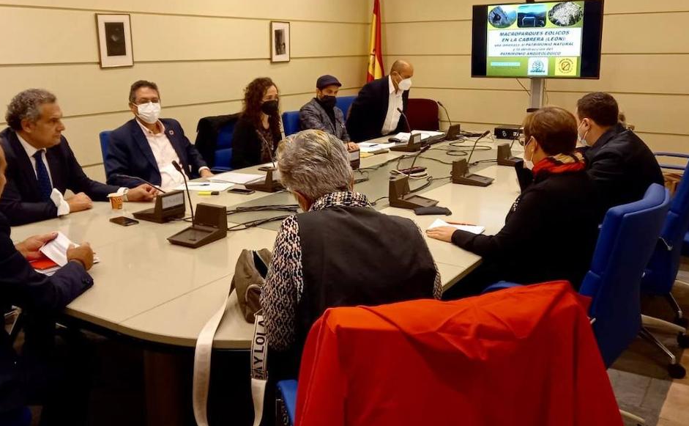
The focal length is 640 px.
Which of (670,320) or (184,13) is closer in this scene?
(670,320)

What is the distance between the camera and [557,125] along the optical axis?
2.28 meters

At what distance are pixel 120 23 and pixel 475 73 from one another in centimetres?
324

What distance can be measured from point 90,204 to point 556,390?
230cm

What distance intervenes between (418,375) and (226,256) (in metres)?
1.27

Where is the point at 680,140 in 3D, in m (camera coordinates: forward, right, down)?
(5.69, 2.90, -0.63)

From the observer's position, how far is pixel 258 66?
5.63m

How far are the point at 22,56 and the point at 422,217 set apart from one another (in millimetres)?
2700

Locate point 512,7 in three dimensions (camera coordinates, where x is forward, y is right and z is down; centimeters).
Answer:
(571, 148, -180)

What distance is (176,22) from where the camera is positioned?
189 inches

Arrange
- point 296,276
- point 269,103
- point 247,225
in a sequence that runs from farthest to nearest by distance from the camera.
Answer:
1. point 269,103
2. point 247,225
3. point 296,276

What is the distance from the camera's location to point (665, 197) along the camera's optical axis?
204 cm

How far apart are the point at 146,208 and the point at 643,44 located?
467cm

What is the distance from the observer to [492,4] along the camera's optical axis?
605 cm

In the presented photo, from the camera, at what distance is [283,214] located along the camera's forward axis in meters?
2.73

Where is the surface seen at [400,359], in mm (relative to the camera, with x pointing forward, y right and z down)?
(1054, 91, 240)

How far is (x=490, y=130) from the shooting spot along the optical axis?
6.04 m

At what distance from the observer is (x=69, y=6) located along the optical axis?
13.2 feet

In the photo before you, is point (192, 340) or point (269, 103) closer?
point (192, 340)

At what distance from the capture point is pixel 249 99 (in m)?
4.19

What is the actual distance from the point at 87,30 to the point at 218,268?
109 inches

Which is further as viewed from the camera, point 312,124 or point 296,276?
point 312,124

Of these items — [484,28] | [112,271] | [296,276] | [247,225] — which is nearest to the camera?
[296,276]
